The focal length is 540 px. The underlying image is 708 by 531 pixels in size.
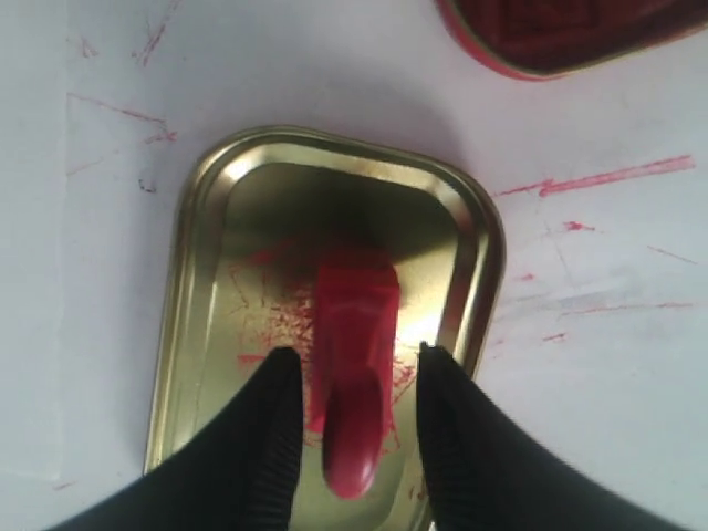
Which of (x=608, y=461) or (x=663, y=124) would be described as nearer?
(x=663, y=124)

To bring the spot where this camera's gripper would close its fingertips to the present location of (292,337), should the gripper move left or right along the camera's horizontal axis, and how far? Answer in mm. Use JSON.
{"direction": "left", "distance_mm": 19}

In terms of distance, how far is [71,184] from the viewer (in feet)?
0.476

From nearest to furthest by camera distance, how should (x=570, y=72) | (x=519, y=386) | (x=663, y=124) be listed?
1. (x=570, y=72)
2. (x=663, y=124)
3. (x=519, y=386)

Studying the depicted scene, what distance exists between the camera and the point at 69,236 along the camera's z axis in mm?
149

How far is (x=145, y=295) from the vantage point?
0.153 metres

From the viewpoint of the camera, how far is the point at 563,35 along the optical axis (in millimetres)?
125

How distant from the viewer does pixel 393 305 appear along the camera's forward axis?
136mm

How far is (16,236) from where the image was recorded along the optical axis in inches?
5.86

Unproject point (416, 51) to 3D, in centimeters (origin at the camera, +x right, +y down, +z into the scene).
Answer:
(1.6, -4.7, 13.6)

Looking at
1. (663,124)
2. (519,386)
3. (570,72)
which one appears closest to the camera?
(570,72)

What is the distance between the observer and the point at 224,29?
13.5cm

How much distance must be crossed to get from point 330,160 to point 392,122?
0.062 feet

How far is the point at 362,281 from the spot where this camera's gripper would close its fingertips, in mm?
29

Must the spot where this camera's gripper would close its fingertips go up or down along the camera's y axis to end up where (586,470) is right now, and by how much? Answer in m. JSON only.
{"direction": "down", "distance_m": 0.039}

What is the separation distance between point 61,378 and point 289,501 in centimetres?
9.5

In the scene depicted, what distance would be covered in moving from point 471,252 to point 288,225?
0.165ft

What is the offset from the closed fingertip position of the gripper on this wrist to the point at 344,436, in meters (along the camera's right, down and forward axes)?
(-0.003, 0.007, -0.011)

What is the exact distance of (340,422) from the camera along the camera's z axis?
0.110 metres

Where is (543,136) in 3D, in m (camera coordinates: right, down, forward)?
(0.050, -0.027, 0.142)

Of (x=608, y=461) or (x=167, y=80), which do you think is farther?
(x=608, y=461)

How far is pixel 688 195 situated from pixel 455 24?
0.078 metres

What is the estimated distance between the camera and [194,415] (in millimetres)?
162

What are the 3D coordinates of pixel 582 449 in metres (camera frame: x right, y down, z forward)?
(0.070, 0.063, 0.166)

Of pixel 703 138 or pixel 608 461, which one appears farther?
pixel 608 461

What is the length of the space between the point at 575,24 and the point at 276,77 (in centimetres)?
7.2
